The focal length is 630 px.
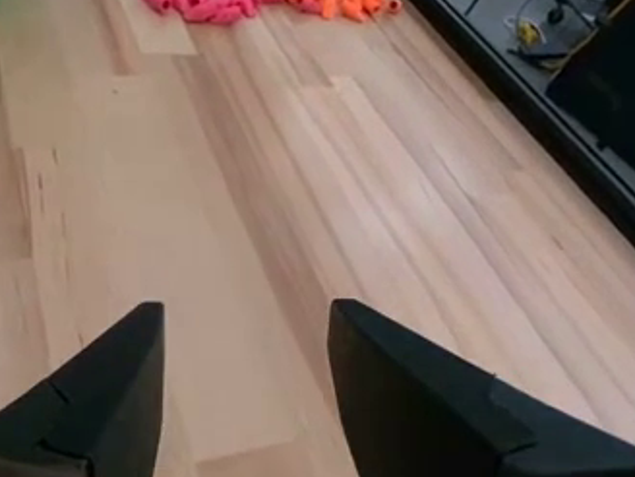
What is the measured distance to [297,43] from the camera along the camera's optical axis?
480mm

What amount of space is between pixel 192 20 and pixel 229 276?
0.757ft

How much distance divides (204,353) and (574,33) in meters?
3.064

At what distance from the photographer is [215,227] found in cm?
32.1

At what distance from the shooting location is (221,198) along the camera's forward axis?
13.19 inches

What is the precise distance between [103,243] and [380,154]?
0.203 metres

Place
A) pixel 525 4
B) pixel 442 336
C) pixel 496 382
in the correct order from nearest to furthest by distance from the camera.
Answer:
pixel 496 382
pixel 442 336
pixel 525 4

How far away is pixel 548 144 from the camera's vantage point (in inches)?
19.83

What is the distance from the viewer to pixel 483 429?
2.66 inches

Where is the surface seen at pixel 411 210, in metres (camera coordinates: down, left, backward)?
(-0.017, -0.054, -0.393)

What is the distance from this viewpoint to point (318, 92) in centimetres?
44.4

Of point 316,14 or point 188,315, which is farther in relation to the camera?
point 316,14

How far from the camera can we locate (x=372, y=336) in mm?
92

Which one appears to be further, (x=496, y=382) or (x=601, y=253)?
(x=601, y=253)

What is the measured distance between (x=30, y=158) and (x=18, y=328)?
102 millimetres

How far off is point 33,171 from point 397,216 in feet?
0.683

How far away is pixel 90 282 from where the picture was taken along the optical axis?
267 millimetres

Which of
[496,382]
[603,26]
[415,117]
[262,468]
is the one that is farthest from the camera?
[603,26]

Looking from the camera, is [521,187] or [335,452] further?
[521,187]

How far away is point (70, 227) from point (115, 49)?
0.159 m

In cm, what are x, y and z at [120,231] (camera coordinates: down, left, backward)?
(-0.3, 9.5, -29.3)

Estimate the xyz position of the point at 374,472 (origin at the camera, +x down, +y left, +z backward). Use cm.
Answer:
(3.2, -0.7, -9.1)

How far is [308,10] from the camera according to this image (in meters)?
0.518
